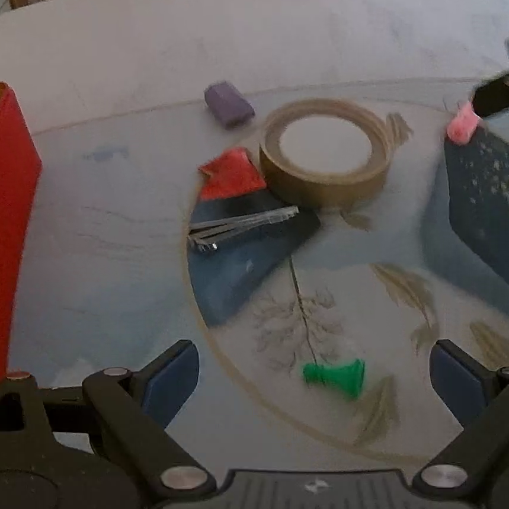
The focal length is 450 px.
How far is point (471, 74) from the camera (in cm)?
35.6
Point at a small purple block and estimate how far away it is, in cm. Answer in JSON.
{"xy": [229, 106], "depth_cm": 27.6}
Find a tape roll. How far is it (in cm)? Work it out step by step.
Location: (327, 173)
Opposite edges: (260, 153), (391, 153)
Apparent span = 391 - 260 = 131 px
True span ≈ 7.3 cm
Distance = focal length · true span / apparent span = 450 · 7.3 / 131 = 25.1 cm
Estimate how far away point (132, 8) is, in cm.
39.9
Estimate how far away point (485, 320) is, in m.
0.205
